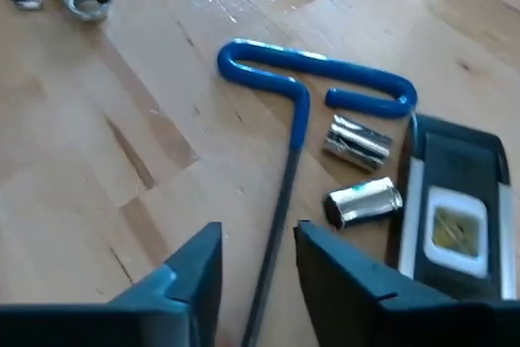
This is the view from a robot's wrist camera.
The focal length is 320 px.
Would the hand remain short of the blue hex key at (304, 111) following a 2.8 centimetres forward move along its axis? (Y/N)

Y

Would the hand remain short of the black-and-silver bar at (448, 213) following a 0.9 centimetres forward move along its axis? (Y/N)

Y

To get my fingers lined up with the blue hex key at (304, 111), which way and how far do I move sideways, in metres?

0.026 metres right

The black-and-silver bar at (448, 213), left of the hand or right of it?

right

